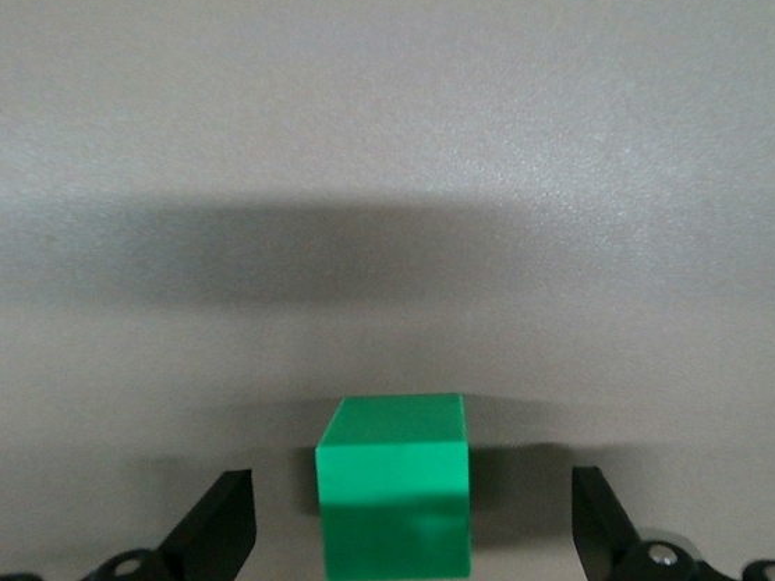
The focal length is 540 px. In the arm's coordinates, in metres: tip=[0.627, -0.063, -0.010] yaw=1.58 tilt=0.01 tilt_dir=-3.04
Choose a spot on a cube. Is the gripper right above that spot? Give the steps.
Cube: at (393, 502)
Going straight down, the gripper lands at: (414, 478)
Offset right in the image ≈ -0.002 m
Offset up in the image ≈ 0.014 m (measured in the arm's xy plane; from this camera angle, the point appears below the landing spot)
Image right, in the arm's axes = (cos(yaw), sin(yaw)) = (cos(1.58), sin(1.58)) = (-0.009, 1.000)
Image up, in the arm's axes = (-sin(yaw), cos(yaw)) = (-1.000, -0.009)
Move = offset right × image right + offset up × image up = -0.002 × (-0.009, 1.000) + 0.014 × (-1.000, -0.009) = (-0.014, -0.002) m
New position = tip + move = (0.627, -0.063) + (-0.014, -0.002) = (0.613, -0.065) m
Distance to move = √((-0.014)² + (-0.002)²) = 0.014 m
Lined up (within 0.02 m)? 0.014 < 0.02, so yes
